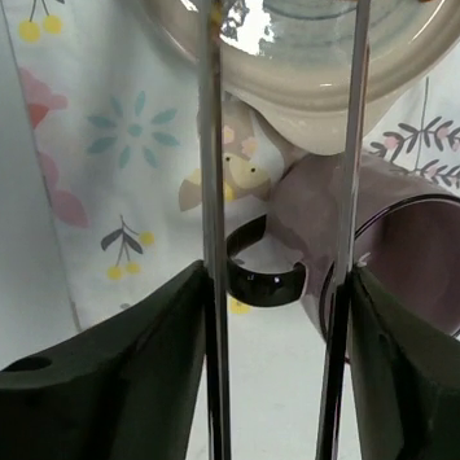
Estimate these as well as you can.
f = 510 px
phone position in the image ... no phone in this image
the purple mug at (403, 242) offset from gripper (L/R) (cm) ... 6.3 right
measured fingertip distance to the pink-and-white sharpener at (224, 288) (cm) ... not visible
